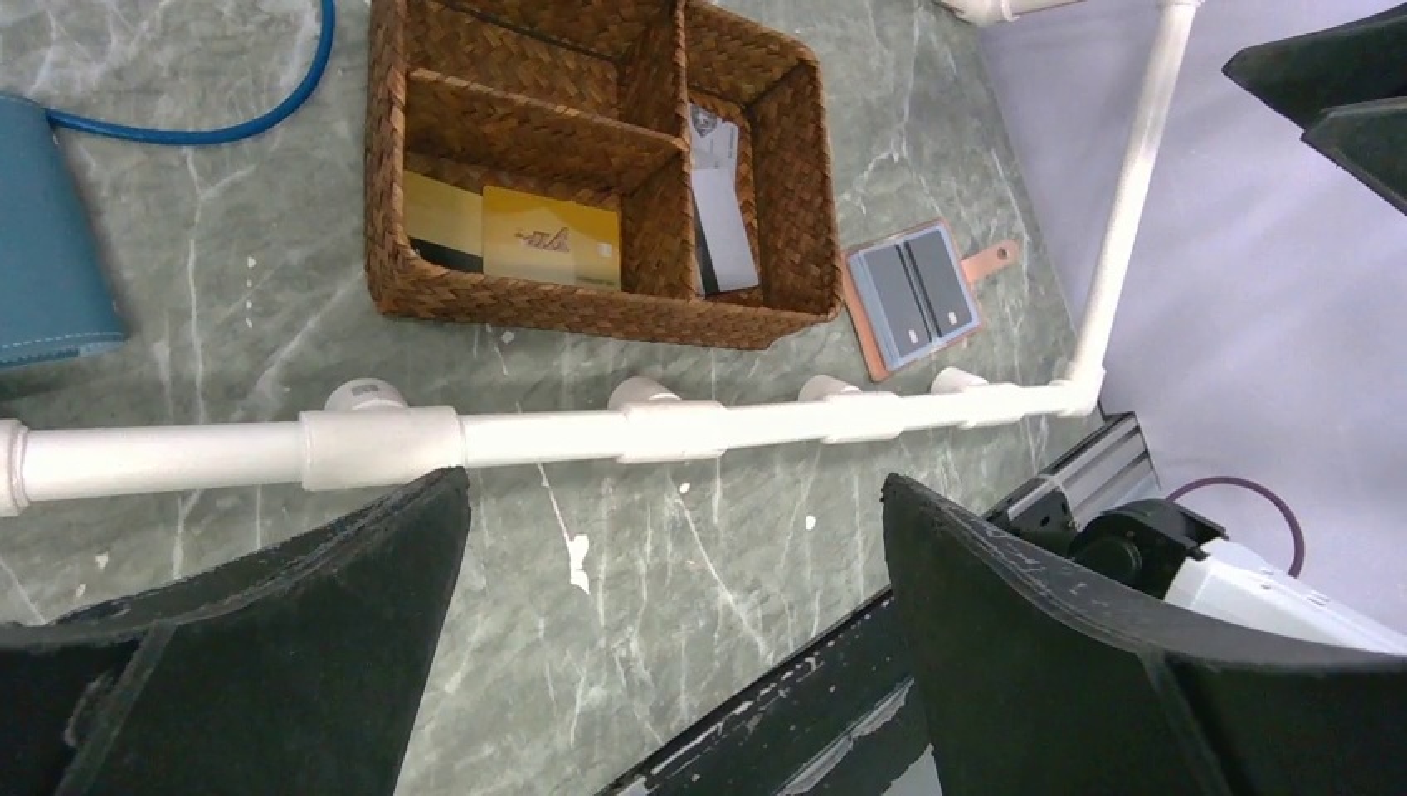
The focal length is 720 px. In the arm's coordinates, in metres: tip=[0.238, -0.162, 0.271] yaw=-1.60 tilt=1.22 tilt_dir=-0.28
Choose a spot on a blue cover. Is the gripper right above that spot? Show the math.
Blue cover: at (60, 322)
Spot straight below the gripper: (401, 541)
Gap right in the image ~ -0.142 m
Gap up in the image ~ 0.076 m
Image right, in the arm's axes = (cos(yaw), sin(yaw)) = (cos(-1.60), sin(-1.60)) = (-0.029, -1.000)
Image up, in the arm's axes = (-sin(yaw), cos(yaw)) = (1.000, -0.029)
Move = gap right * image right + gap up * image up = -0.142 * (-0.029, -1.000) + 0.076 * (1.000, -0.029) = (0.080, 0.140) m
Goal = tip + move = (0.238, -0.162) + (0.080, 0.140) = (0.318, -0.022) m
Distance to move = sqrt(0.080**2 + 0.140**2) = 0.161 m
Lined up (within 0.02 m)? 0.161 >= 0.02, so no
